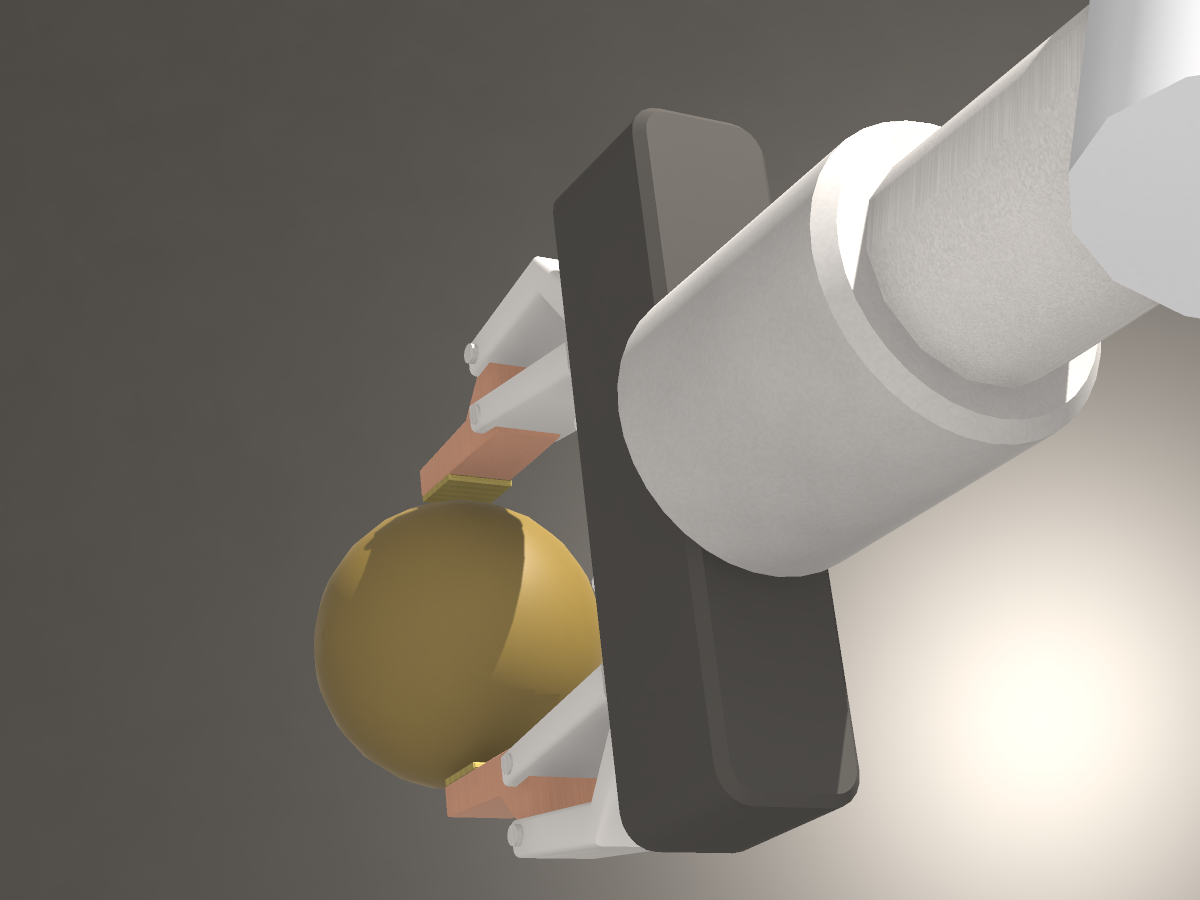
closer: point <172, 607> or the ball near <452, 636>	the ball near <452, 636>
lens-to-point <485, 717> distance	0.469 meters
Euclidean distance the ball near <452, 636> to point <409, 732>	0.024 meters
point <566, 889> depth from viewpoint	1.574 meters
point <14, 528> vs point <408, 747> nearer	point <408, 747>
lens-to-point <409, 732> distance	0.472 meters
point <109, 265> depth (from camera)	1.867 meters
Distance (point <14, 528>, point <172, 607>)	0.152 meters
